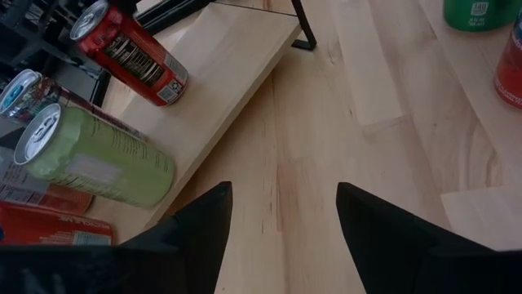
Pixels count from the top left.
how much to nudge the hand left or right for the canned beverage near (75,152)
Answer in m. left by 0.15 m
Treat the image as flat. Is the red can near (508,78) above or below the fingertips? above
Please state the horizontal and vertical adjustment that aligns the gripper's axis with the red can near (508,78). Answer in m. right by 0.17 m, up by 0.04 m
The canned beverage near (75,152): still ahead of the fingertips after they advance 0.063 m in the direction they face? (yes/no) yes
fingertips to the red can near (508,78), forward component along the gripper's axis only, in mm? 106 mm
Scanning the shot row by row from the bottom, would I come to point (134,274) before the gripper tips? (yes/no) yes
